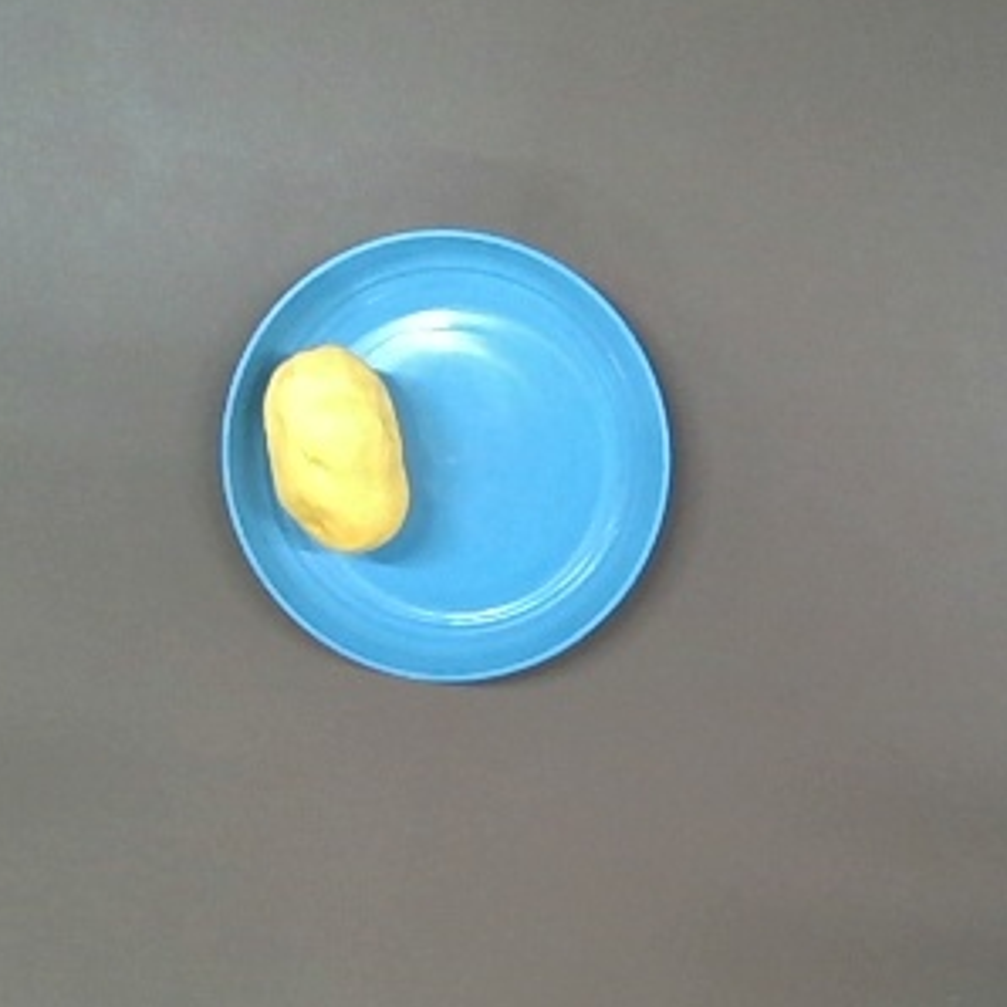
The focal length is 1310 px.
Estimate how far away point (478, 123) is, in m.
0.580
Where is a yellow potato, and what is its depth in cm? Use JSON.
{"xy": [329, 407], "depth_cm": 54.2}
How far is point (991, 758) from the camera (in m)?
0.619
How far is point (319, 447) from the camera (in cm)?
54.8
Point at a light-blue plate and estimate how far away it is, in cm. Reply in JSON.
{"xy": [515, 373], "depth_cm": 59.0}
